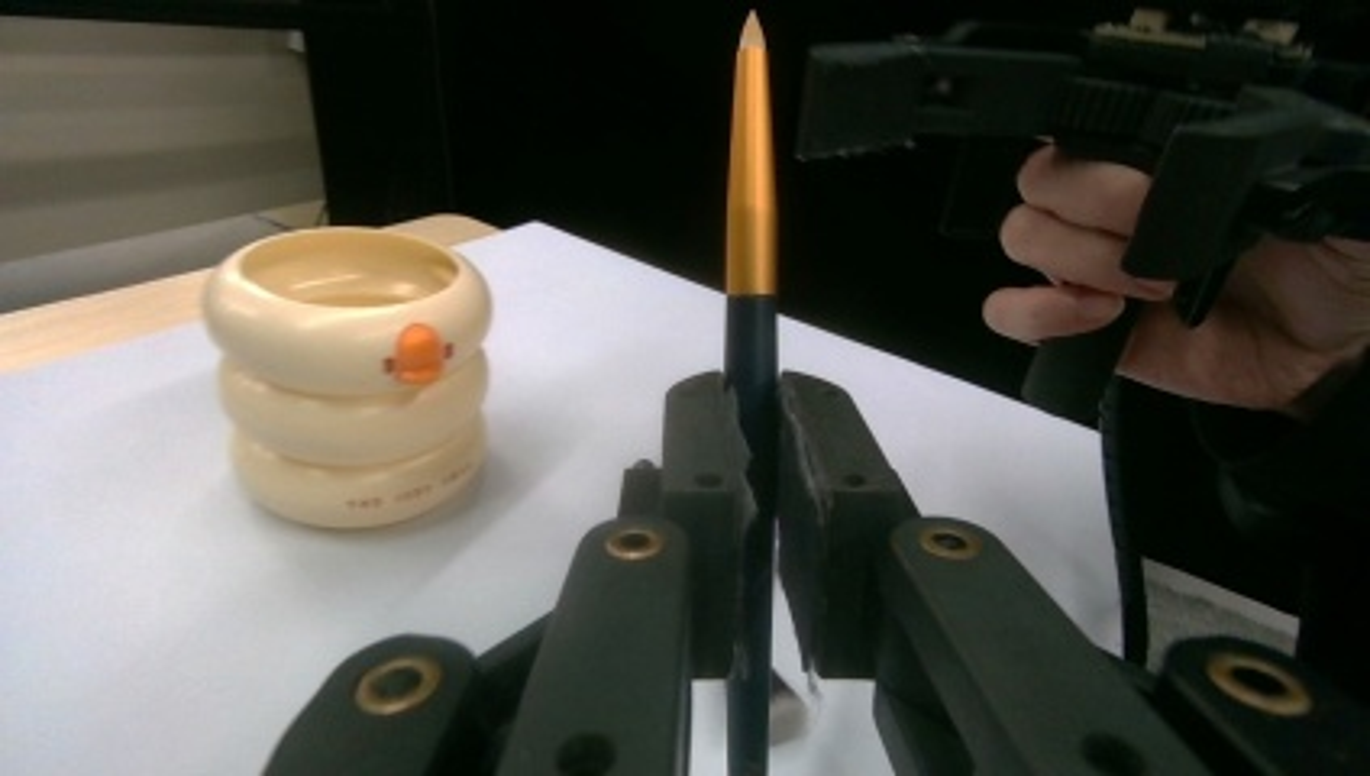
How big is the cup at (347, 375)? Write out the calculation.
Actual size ≈ 12.5 cm
Edges: (347, 227), (347, 525)
Size in pixels = 525 - 227 = 298 px
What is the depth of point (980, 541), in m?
0.06
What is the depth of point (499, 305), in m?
0.48
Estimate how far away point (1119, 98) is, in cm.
18.0
